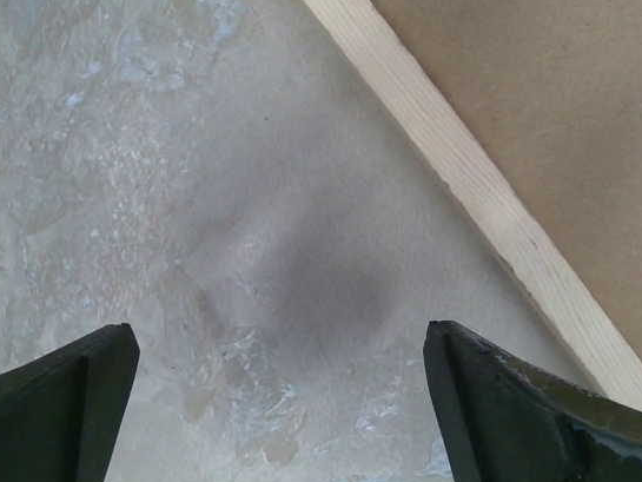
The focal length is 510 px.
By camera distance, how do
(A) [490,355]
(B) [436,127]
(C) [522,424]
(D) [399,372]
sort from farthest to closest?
(D) [399,372] > (B) [436,127] > (A) [490,355] > (C) [522,424]

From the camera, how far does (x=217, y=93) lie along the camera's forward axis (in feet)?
0.544

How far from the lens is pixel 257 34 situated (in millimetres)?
161

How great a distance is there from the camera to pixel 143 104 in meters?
0.168

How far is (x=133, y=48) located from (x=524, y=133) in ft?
0.417

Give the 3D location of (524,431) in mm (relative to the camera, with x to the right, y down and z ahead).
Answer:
(36, 34, 89)

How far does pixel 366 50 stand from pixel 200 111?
0.188ft

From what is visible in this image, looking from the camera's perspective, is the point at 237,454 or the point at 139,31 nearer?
the point at 139,31

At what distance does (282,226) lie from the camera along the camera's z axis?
0.571ft

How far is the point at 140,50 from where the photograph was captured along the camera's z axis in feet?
0.539

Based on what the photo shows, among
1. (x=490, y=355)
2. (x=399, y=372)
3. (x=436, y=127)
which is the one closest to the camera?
(x=490, y=355)

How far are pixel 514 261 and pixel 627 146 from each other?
0.047 metres

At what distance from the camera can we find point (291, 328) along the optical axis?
181mm

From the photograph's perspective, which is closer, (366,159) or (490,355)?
(490,355)

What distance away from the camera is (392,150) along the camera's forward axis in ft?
0.545

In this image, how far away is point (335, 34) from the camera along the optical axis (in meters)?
0.153

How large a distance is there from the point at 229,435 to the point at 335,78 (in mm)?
136

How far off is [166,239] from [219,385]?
0.058 metres

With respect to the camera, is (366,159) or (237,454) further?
(237,454)

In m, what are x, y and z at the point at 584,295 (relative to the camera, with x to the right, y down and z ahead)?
(0.084, 0.017, 0.163)

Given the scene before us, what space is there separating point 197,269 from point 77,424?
0.077 m

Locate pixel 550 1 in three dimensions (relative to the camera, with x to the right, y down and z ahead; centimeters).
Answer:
(6.4, -6.6, 14.2)

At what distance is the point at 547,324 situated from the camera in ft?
0.552
